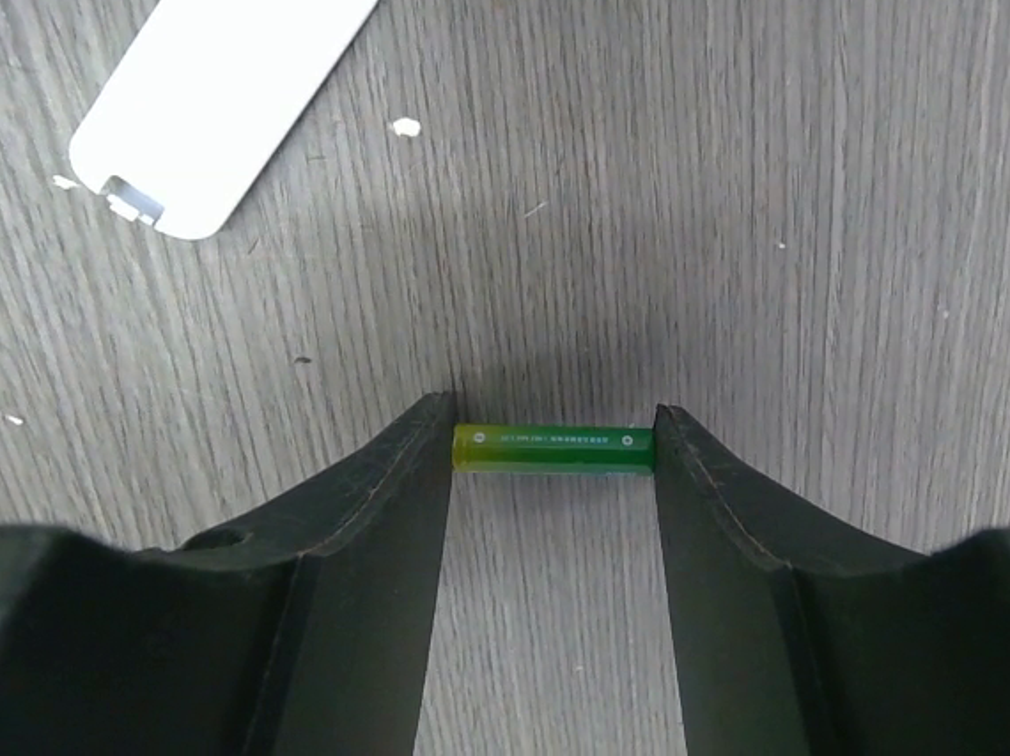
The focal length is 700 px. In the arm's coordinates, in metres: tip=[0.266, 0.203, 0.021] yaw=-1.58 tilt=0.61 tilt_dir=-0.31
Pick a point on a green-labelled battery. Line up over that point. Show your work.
Green-labelled battery: at (482, 447)
Going straight down, the gripper lands at: (553, 414)
Error right in the picture ≈ -0.016 m
Error up in the picture ≈ -0.003 m
Picture right, in the arm's axes = (cos(yaw), sin(yaw)) = (cos(-1.58), sin(-1.58)) = (-0.009, -1.000)
Picture up, in the arm's axes = (-sin(yaw), cos(yaw)) = (1.000, -0.009)
Move = error right × picture right + error up × picture up = -0.016 × (-0.009, -1.000) + (-0.003) × (1.000, -0.009) = (-0.003, 0.016) m
Goal = tip + move = (0.266, 0.203) + (-0.003, 0.016) = (0.263, 0.219) m
Distance to move = √((-0.003)² + 0.016²) = 0.016 m
Already lined up (within 0.02 m)? 0.016 < 0.02, so yes
